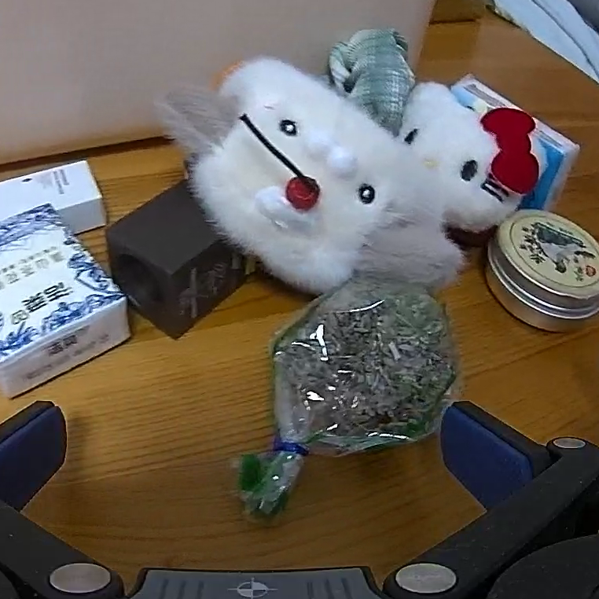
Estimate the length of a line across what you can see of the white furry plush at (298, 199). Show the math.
Actual size ≈ 5.9 cm
Opposite edges: (254, 254), (368, 116)
Size in the image = √((368 − 254)² + (254 − 116)²) = 179 px
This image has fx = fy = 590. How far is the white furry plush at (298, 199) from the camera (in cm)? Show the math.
Distance from the camera = focal length × actual size ÷ size in the image = 590 × 5.9 ÷ 179 = 19.4 cm
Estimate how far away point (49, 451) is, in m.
0.128
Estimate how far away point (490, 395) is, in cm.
18.7
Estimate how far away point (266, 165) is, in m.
0.179
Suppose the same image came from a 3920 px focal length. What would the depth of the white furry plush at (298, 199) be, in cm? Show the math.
Distance from the camera = focal length × actual size ÷ size in the image = 3920 × 5.9 ÷ 179 = 129.2 cm
